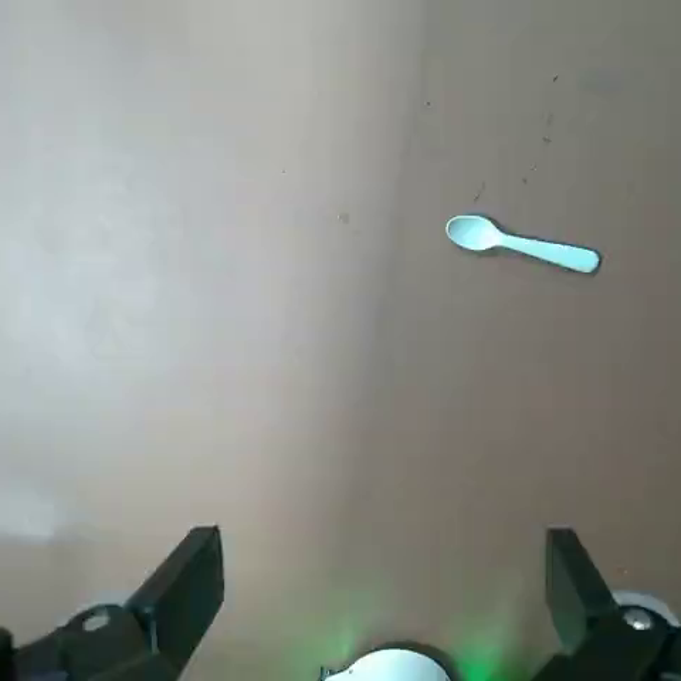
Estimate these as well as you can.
You're trying to reach the pale-blue plastic spoon. Move left or right? Answer in a sentence. Answer: In the photo, the pale-blue plastic spoon is found to the right of the gripper.
Along the gripper's own up/down axis, how far is the pale-blue plastic spoon from the gripper's pointing line (inches)? Answer in a sentence. Answer: To bring the jaws onto the pale-blue plastic spoon vertically in the wrist view, the gripper should travel 4.1 in up.
How far off is the pale-blue plastic spoon from whoever took this picture (inches)? Answer in a sentence. Answer: From the viewpoint of this photo, the pale-blue plastic spoon is 21.9 in away.
